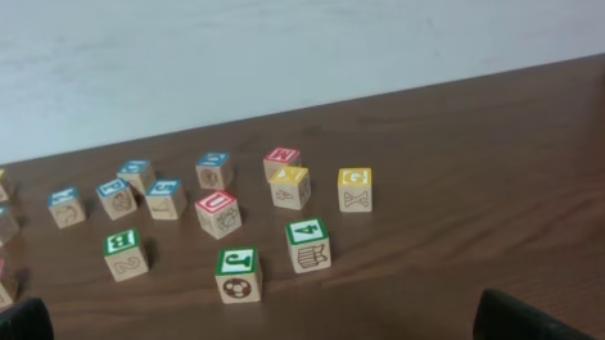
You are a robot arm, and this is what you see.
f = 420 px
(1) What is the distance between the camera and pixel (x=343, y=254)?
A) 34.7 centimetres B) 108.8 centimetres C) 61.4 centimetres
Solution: A)
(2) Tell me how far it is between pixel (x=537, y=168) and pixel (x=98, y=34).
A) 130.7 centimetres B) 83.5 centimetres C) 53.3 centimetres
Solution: C)
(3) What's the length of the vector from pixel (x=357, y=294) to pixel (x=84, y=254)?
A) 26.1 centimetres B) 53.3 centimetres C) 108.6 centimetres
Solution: A)
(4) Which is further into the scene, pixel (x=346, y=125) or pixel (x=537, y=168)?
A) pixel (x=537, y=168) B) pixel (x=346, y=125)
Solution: B)
